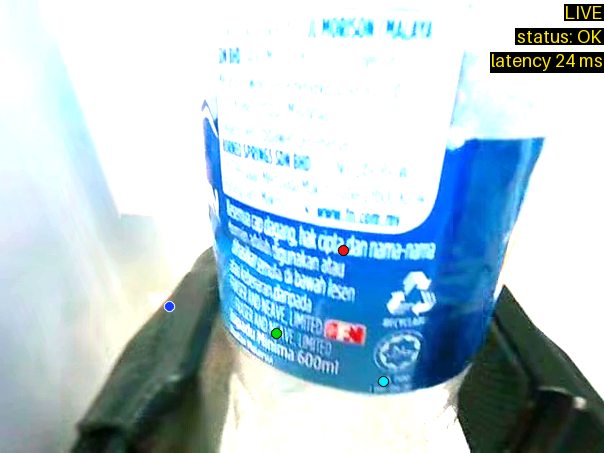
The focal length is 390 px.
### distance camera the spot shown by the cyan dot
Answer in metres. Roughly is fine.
around 0.06m

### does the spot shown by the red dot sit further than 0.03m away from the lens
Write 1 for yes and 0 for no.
1

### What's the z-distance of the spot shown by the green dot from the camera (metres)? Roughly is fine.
around 0.06m

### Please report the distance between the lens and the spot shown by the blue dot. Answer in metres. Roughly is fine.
around 0.07m

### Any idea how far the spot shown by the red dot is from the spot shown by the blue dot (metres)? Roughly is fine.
around 0.04m

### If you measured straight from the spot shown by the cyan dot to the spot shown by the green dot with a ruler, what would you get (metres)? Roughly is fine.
around 0.02m

